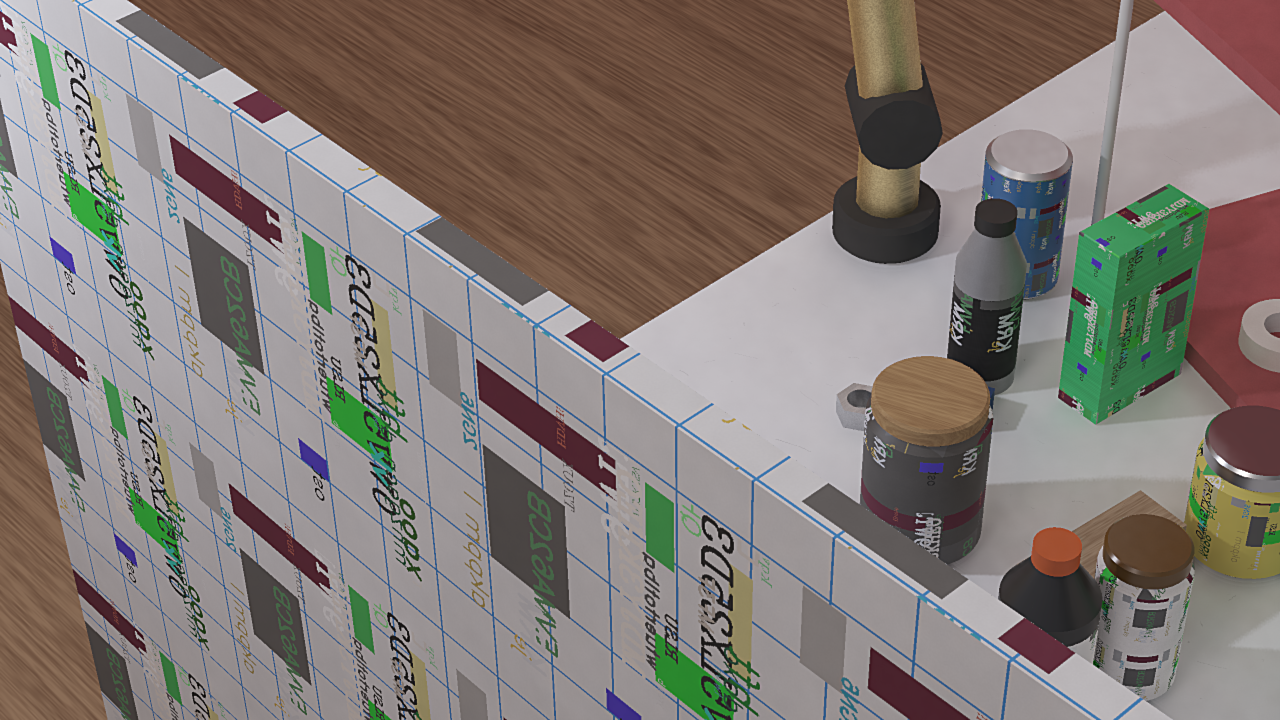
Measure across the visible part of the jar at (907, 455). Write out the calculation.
Real size ≈ 8.4 cm
Opposite edges: (863, 451), (988, 464)
Size in the image = √((988 − 863)² + (464 − 451)²) = 126 px
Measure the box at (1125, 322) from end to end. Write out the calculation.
Real size ≈ 17.0 cm
Opposite edges: (1110, 415), (1148, 195)
Size in the image = √((1148 − 1110)² + (415 − 195)²) = 223 px
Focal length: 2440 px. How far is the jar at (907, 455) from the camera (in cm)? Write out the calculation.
Depth = focal length × real size / size in the image = 2440 × 8.4 / 126 = 162.7 cm
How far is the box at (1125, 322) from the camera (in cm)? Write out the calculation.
Depth = focal length × real size / size in the image = 2440 × 17.0 / 223 = 186.0 cm
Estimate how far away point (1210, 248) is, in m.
1.93
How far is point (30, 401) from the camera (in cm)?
294.0
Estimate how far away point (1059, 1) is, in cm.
358.7
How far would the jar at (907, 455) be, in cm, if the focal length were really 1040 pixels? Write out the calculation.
Depth = focal length × real size / size in the image = 1040 × 8.4 / 126 = 69.3 cm
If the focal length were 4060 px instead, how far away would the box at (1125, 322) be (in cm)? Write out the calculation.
Depth = focal length × real size / size in the image = 4060 × 17.0 / 223 = 309.5 cm
